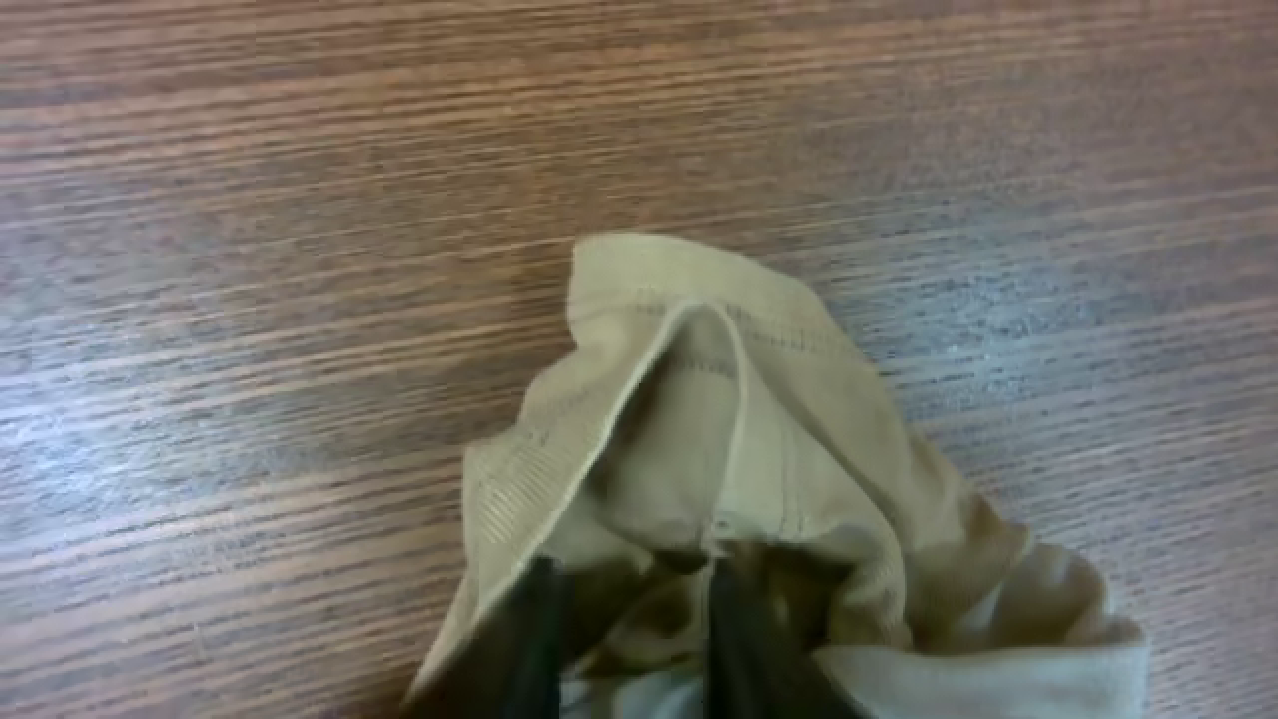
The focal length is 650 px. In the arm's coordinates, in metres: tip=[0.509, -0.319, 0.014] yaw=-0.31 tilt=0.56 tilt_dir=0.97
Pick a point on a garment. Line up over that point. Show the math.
Garment: at (743, 428)
Going straight down, the gripper lands at: (634, 589)
Gap right in the image ≈ 0.015 m
Gap up in the image ≈ 0.025 m
Image right, in the arm's axes = (cos(yaw), sin(yaw)) = (cos(-0.31), sin(-0.31)) = (0.952, -0.305)
Image up, in the arm's axes = (-sin(yaw), cos(yaw)) = (0.305, 0.952)
Move = gap right · image right + gap up · image up = 0.015 · (0.952, -0.305) + 0.025 · (0.305, 0.952) = (0.022, 0.019) m
Goal = tip + move = (0.509, -0.319) + (0.022, 0.019) = (0.531, -0.300) m
Distance to move = √(0.022² + 0.019²) = 0.029 m
Lined up before the move (within 0.02 m)? 0.029 ≥ 0.02, so no
